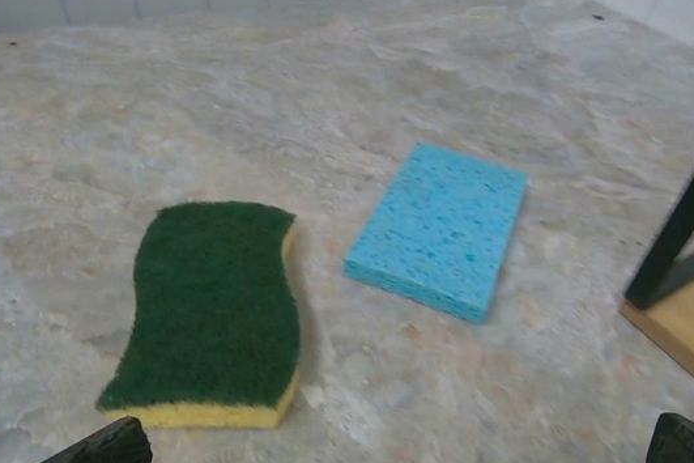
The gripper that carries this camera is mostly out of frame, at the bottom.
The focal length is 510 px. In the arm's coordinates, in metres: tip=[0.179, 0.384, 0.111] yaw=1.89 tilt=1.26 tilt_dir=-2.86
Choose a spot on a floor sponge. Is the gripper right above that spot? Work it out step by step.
Floor sponge: at (209, 360)
Where the gripper would land: below the image
Gap right in the image ~ -0.065 m
Gap up in the image ~ 0.070 m
Image right, in the arm's axes = (cos(yaw), sin(yaw)) = (cos(1.89), sin(1.89)) = (-0.314, 0.949)
Image up, in the arm's axes = (-sin(yaw), cos(yaw)) = (-0.949, -0.314)
Move = gap right * image right + gap up * image up = -0.065 * (-0.314, 0.949) + 0.070 * (-0.949, -0.314) = (-0.046, -0.084) m
Target = tip + move = (0.179, 0.384) + (-0.046, -0.084) = (0.133, 0.300) m
Length of the move = sqrt((-0.046)**2 + (-0.084)**2) = 0.096 m
Lined up (within 0.02 m)? 0.096 >= 0.02, so no
